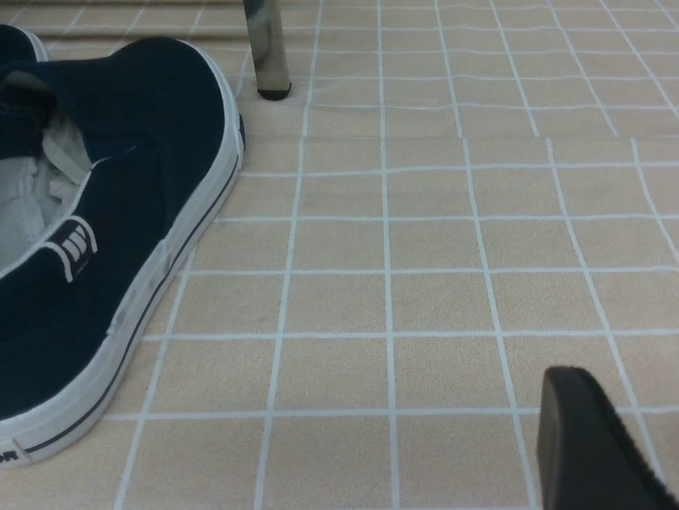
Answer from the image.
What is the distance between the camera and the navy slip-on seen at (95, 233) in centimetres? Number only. 28.3
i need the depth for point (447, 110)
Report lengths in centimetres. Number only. 44.1
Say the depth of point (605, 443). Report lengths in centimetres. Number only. 8.9
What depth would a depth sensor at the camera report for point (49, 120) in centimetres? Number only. 34.4
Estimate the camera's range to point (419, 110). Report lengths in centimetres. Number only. 44.3
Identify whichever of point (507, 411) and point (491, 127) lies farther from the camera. point (491, 127)
